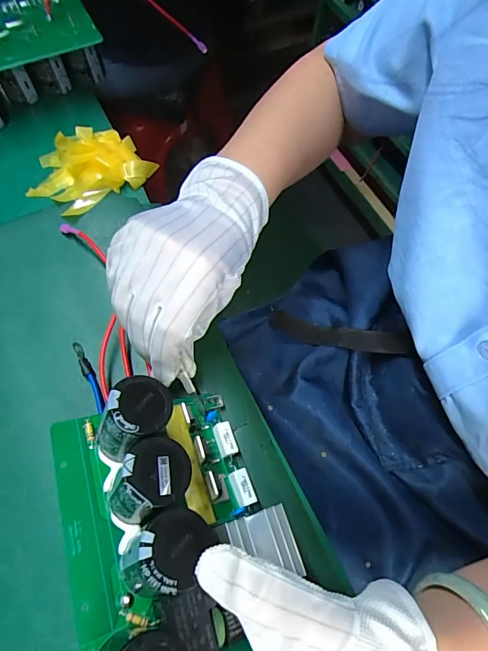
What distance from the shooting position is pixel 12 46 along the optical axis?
1.178 feet

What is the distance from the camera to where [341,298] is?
0.440m

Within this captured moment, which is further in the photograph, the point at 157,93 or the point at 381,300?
the point at 157,93

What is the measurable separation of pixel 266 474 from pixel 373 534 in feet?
0.434

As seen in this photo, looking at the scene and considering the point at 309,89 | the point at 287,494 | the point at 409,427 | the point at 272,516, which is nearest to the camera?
the point at 272,516

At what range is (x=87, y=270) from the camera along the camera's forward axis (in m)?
0.329

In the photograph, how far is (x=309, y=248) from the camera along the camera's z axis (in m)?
1.208

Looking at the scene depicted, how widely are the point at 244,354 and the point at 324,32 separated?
3.529 ft

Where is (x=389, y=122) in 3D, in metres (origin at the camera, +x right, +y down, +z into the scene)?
(0.124, -0.174, 0.332)

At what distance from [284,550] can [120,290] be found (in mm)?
171

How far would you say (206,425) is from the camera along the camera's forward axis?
274mm

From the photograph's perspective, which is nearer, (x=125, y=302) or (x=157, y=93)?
(x=125, y=302)

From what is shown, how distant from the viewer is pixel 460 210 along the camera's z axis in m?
0.258

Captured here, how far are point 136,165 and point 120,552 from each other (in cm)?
31.1

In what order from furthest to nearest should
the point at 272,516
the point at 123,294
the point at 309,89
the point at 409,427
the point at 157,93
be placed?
1. the point at 157,93
2. the point at 409,427
3. the point at 309,89
4. the point at 123,294
5. the point at 272,516

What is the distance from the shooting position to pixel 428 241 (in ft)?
0.903

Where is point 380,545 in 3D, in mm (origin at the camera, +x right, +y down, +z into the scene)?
(115, 185, 328)

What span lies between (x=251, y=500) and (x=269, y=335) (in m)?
0.173

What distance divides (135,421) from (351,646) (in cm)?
14.9

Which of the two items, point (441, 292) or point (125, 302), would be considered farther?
point (441, 292)

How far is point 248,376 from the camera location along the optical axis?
0.371 meters

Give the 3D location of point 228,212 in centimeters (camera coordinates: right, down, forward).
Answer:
(-1.0, -7.5, 25.8)

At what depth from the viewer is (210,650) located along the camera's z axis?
18.9 centimetres
